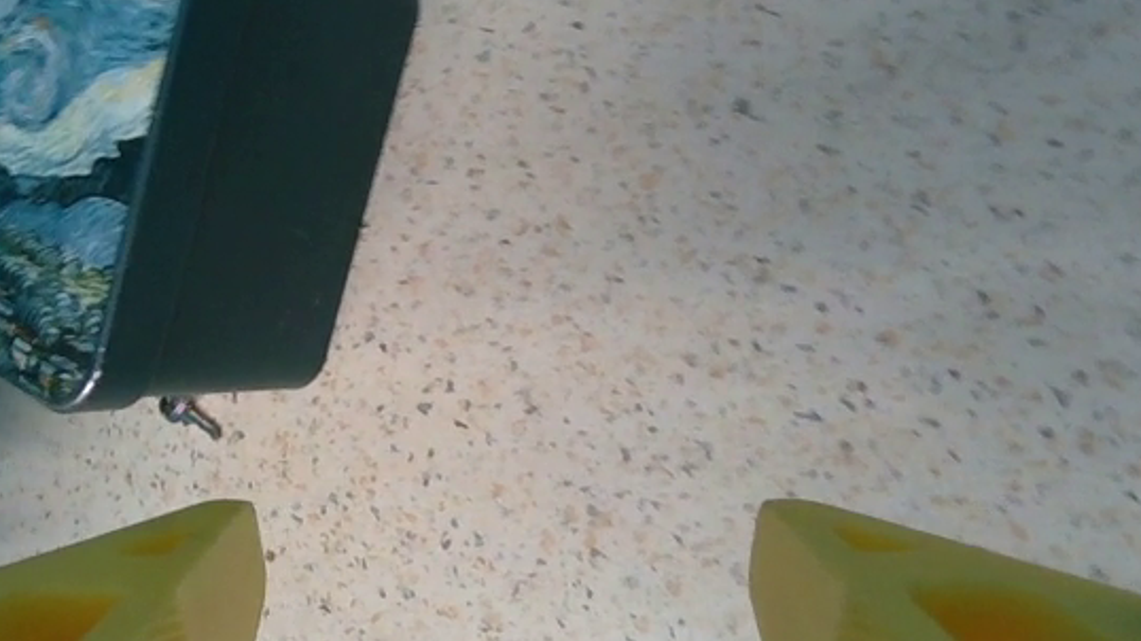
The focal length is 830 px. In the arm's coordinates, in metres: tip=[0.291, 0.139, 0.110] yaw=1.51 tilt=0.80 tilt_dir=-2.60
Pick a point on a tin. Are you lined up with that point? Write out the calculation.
Tin: pixel (24, 98)
Going straight down, the gripper lands at: (739, 460)
Gap right in the picture ~ -0.146 m
Gap up in the picture ~ 0.085 m
Picture right, in the arm's axes = (cos(yaw), sin(yaw)) = (cos(1.51), sin(1.51)) = (0.061, 0.998)
Picture up, in the arm's axes = (-sin(yaw), cos(yaw)) = (-0.998, 0.061)
Move = gap right * picture right + gap up * picture up = -0.146 * (0.061, 0.998) + 0.085 * (-0.998, 0.061) = (-0.094, -0.141) m
New position = tip + move = (0.291, 0.139) + (-0.094, -0.141) = (0.197, -0.002) m
Distance to move = sqrt((-0.094)**2 + (-0.141)**2) = 0.169 m
Lined up (within 0.02 m)? 0.169 >= 0.02, so no
